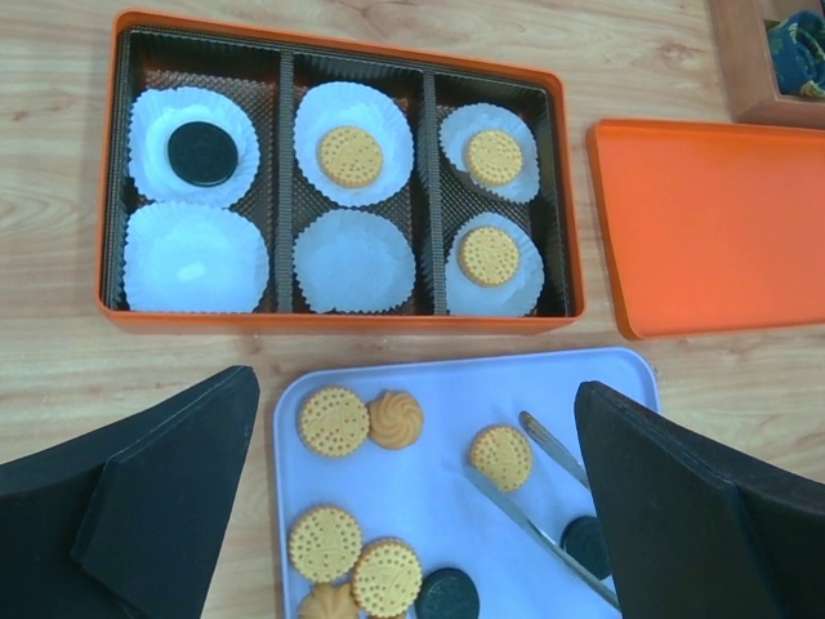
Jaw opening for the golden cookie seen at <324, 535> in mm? approx. 47 millimetres
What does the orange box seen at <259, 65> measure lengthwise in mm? approx. 324 millimetres
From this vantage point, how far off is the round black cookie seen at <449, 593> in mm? approx. 377 millimetres
